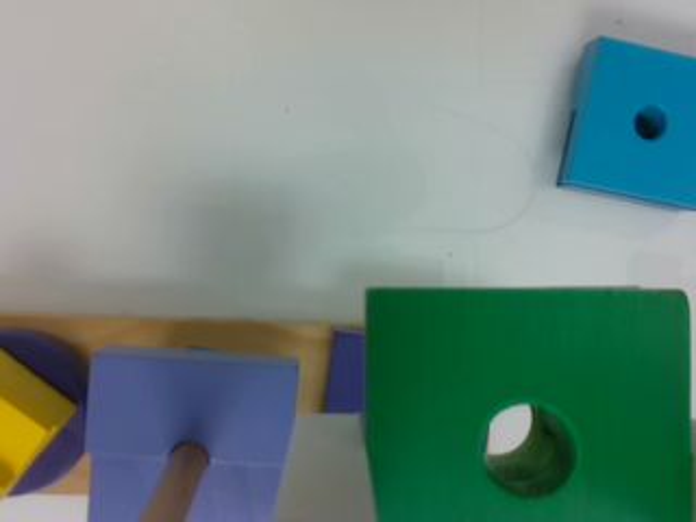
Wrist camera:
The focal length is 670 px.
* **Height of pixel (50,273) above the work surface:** 0.0cm.
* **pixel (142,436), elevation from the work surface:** 9.0cm.
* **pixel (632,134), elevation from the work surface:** 2.5cm.
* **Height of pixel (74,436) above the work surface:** 3.8cm.
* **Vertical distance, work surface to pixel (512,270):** 0.0cm.
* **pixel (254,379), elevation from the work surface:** 8.8cm.
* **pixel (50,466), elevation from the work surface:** 3.8cm.
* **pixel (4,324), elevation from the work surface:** 1.8cm.
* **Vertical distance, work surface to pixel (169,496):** 13.6cm.
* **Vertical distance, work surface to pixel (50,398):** 5.1cm.
